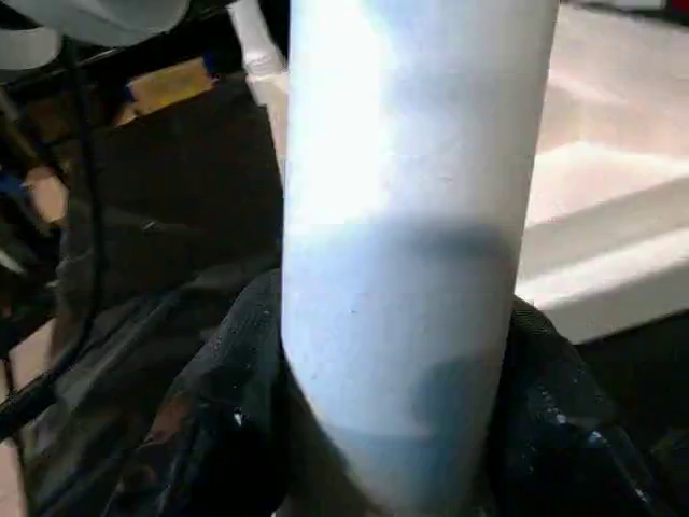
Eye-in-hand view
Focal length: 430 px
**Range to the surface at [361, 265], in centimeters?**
6.4 centimetres

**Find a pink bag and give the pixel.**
no pink bag in view

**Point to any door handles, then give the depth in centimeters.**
not in this picture

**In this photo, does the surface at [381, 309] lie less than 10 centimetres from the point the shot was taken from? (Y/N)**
Y

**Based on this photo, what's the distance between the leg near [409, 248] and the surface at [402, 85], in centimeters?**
2.3 centimetres

